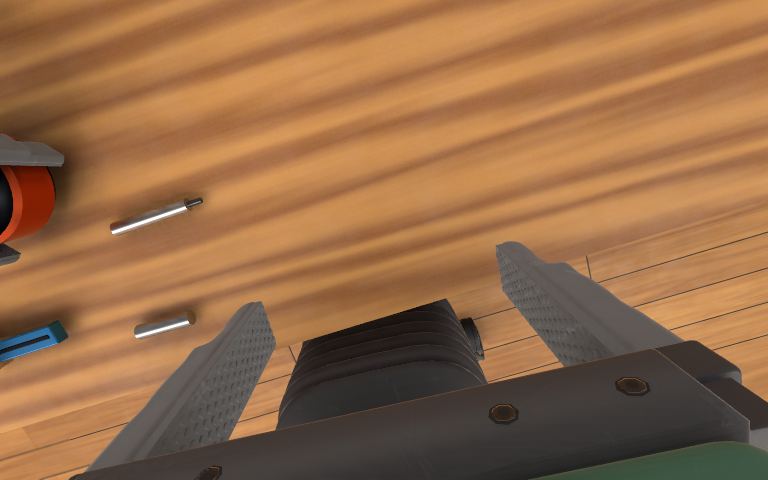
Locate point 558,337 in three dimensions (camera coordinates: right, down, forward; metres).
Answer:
(0.054, 0.030, 0.121)

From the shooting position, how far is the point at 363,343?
0.533m

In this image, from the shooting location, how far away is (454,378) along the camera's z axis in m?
0.467

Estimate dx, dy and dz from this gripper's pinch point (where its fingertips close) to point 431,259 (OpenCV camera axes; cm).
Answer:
(5.0, -0.6, 22.6)

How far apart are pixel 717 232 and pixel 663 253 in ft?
0.555

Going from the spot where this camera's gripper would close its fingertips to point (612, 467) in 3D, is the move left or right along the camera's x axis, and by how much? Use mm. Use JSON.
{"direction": "right", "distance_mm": 30}

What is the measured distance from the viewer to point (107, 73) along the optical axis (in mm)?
361

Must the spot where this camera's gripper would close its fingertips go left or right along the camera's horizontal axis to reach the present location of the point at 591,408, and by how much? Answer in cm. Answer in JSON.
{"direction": "right", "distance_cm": 3.2}

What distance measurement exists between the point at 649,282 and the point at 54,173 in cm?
146.9

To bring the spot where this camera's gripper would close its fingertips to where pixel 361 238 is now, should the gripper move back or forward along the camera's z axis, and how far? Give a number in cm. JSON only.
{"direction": "forward", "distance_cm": 21.9}

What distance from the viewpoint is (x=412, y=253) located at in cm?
40.8

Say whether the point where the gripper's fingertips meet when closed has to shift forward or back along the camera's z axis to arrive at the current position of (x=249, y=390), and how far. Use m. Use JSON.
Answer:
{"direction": "back", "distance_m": 0.034}

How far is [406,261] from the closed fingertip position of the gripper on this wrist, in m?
0.227

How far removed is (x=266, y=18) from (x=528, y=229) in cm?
32.0

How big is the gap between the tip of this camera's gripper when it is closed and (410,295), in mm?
240

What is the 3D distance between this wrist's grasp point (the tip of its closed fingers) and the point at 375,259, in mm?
225

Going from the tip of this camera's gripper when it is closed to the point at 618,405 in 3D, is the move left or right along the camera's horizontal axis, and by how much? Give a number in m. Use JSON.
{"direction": "right", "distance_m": 0.036}

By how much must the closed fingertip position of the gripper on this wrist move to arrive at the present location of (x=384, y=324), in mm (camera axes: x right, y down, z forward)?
(1, 100, 401)

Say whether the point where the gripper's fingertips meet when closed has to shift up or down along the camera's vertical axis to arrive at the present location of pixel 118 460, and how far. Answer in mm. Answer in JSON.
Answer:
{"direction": "down", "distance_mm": 26}

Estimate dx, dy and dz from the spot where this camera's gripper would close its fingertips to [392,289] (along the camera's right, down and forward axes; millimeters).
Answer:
(10, 26, 234)
